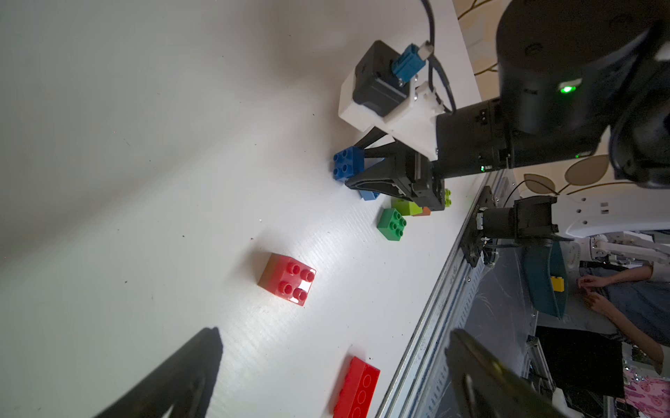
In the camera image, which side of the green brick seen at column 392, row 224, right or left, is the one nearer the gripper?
left
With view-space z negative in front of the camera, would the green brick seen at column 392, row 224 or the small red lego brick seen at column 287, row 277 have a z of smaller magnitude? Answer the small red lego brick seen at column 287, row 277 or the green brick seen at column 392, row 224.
the small red lego brick
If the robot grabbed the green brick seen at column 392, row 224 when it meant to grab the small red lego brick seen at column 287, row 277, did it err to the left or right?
right
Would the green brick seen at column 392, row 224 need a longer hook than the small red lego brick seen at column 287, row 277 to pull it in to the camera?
yes
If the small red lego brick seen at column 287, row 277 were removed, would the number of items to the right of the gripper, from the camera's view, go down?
no
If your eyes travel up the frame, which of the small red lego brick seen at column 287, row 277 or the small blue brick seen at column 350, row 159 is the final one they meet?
the small blue brick
